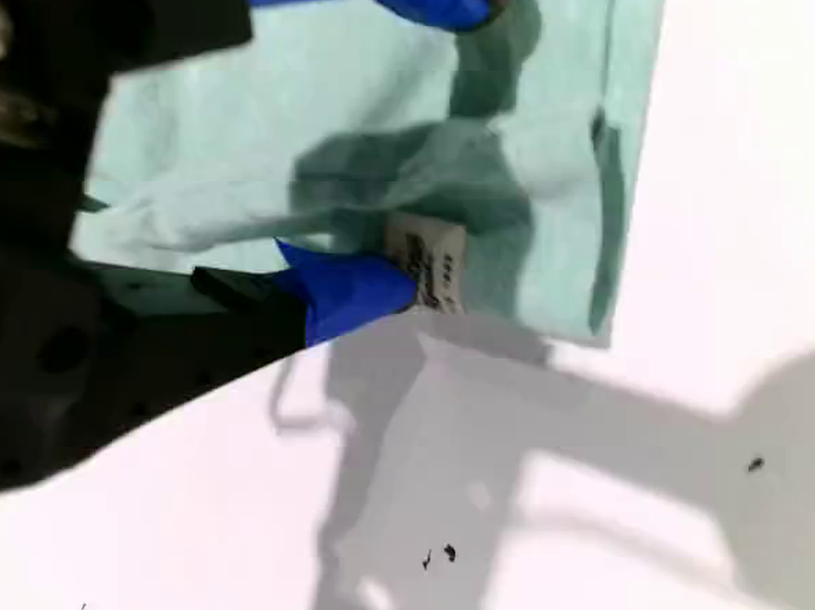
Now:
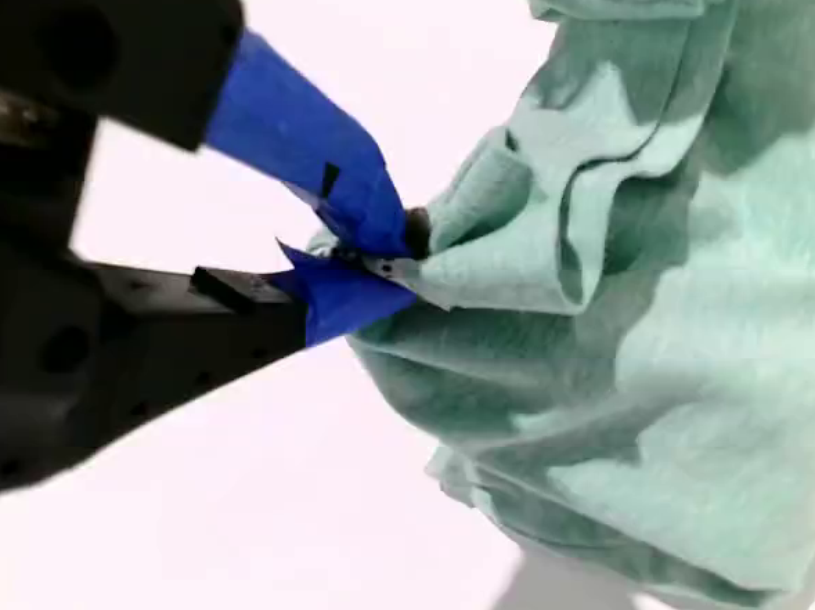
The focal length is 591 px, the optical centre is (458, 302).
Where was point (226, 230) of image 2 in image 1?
out of view
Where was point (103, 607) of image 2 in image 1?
out of view
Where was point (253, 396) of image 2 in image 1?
out of view
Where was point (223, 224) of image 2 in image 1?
out of view
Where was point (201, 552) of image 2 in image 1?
out of view
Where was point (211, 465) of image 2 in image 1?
out of view
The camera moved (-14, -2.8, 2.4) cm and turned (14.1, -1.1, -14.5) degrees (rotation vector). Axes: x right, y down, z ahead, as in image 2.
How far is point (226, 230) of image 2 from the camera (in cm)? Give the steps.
Same point in image 1: out of view, so can't triangulate
Depth by eye: about 30.9 cm
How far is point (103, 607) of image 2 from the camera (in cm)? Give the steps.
Same point in image 1: out of view, so can't triangulate
Depth by eye: about 28.8 cm
